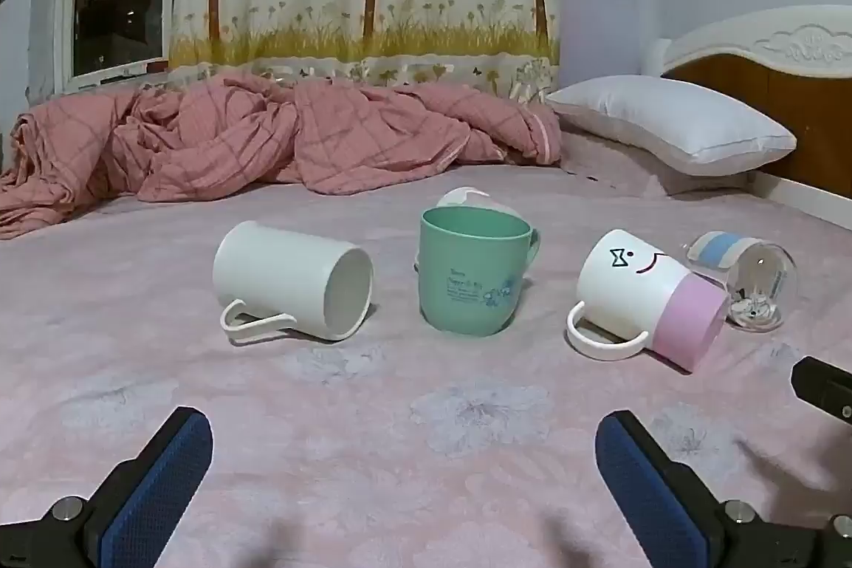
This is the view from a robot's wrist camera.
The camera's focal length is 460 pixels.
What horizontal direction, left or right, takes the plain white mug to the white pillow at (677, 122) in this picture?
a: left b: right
b
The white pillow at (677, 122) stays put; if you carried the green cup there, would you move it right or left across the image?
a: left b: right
b
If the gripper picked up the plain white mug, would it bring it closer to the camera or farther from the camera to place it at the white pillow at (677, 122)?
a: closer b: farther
b
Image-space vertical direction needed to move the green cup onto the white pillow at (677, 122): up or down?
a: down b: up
b
